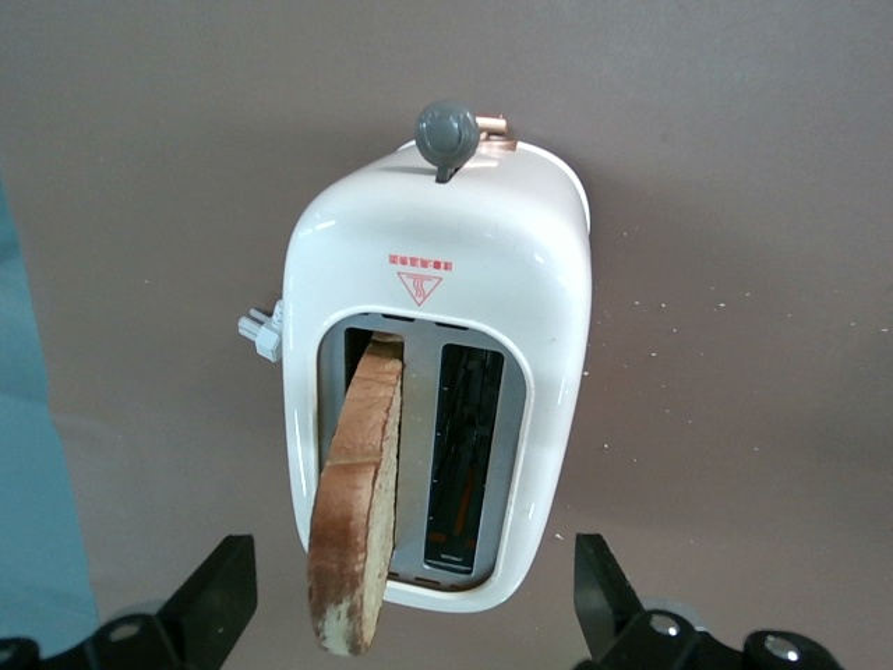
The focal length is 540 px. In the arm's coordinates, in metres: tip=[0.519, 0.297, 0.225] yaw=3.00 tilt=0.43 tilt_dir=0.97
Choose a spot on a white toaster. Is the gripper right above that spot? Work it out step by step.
White toaster: at (436, 270)
Spot straight below the gripper: (463, 400)
Gap right in the picture ≈ -0.008 m
Gap up in the picture ≈ 0.063 m
Picture right, in the arm's axes = (cos(yaw), sin(yaw)) = (cos(3.00), sin(3.00)) = (-0.990, 0.141)
Picture up, in the arm's axes = (-sin(yaw), cos(yaw)) = (-0.141, -0.990)
Move = gap right × picture right + gap up × picture up = -0.008 × (-0.990, 0.141) + 0.063 × (-0.141, -0.990) = (-0.001, -0.063) m
Target = tip + move = (0.519, 0.297) + (-0.001, -0.063) = (0.518, 0.234) m
Distance to move = √((-0.001)² + (-0.063)²) = 0.063 m
Lined up (within 0.02 m)? 0.063 ≥ 0.02, so no
